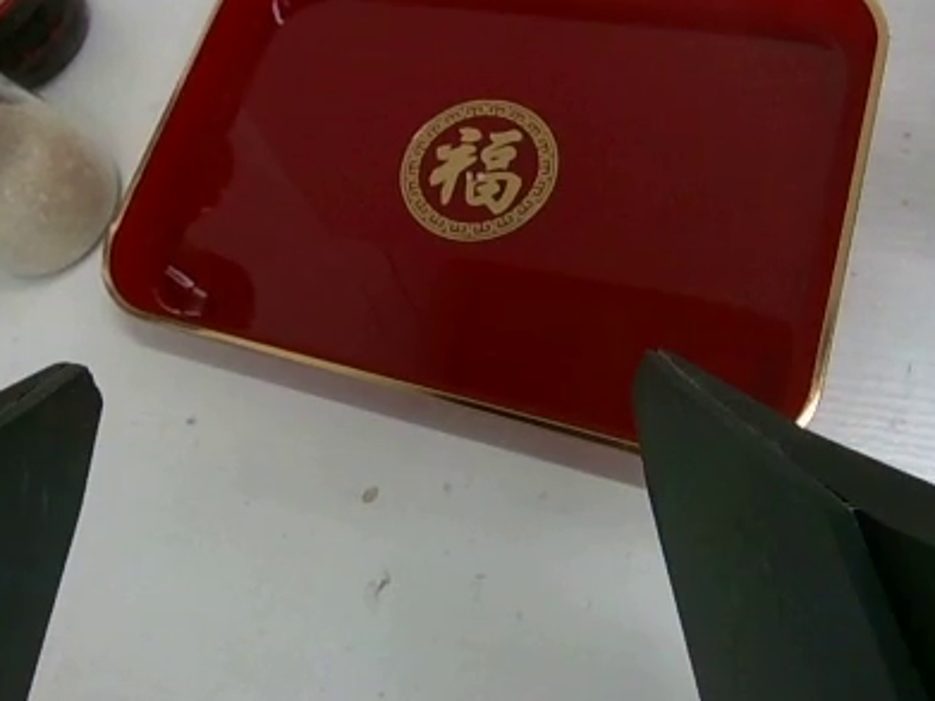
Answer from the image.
How much approach distance remains between the fingertips and the tray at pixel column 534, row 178? Write numbers in words.
Answer: Fourteen centimetres.
Should the end effector go left or right so it's aligned with the tray?
Answer: Right.
